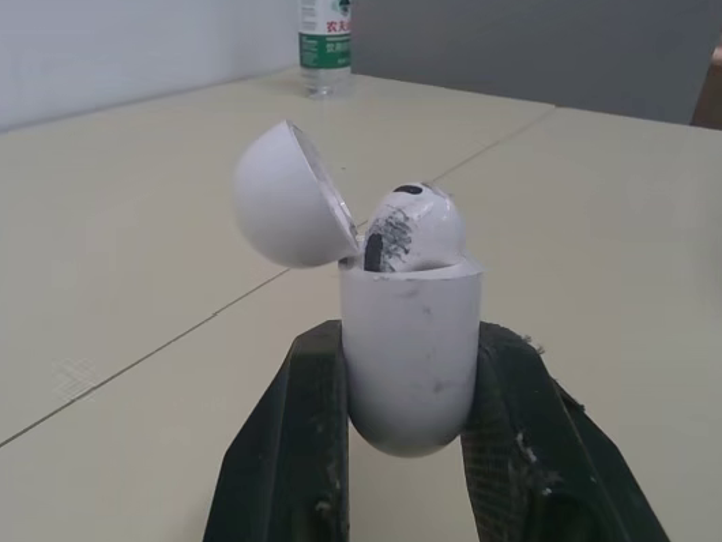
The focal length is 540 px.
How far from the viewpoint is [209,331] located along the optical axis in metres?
0.255

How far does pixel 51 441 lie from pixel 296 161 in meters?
0.183

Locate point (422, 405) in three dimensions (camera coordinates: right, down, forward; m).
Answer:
(0.009, 0.019, 0.074)

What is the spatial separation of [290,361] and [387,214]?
0.080ft

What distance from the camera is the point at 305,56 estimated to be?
0.665m

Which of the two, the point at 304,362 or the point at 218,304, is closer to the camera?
the point at 304,362

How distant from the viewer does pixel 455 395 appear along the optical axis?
7.5 centimetres

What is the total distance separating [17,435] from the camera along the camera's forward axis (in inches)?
7.90

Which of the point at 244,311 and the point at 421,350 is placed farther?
the point at 244,311

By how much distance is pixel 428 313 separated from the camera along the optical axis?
0.071 meters

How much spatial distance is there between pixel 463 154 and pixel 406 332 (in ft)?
1.478

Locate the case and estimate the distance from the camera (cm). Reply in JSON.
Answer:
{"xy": [410, 361], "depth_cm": 7.2}

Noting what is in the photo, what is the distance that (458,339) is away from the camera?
0.073 metres

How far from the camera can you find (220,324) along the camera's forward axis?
26.0 centimetres

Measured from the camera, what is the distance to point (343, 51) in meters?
0.666

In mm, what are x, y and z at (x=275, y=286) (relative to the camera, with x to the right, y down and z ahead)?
(-46, 8, 289)

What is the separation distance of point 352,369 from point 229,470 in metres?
0.023
